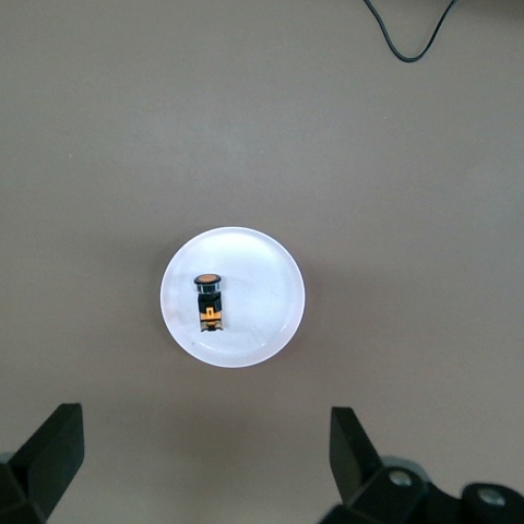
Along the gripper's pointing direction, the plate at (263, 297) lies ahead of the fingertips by 0.389 metres.
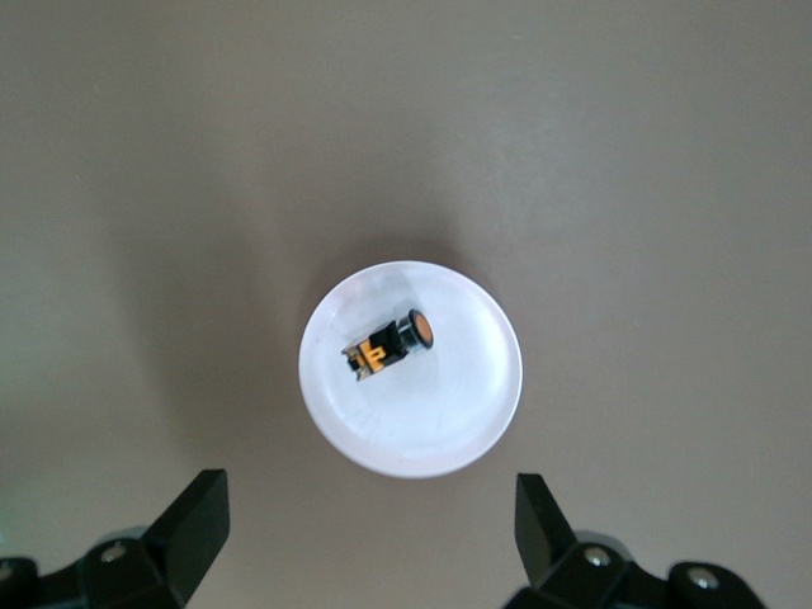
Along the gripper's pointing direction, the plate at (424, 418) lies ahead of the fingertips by 0.253 metres.
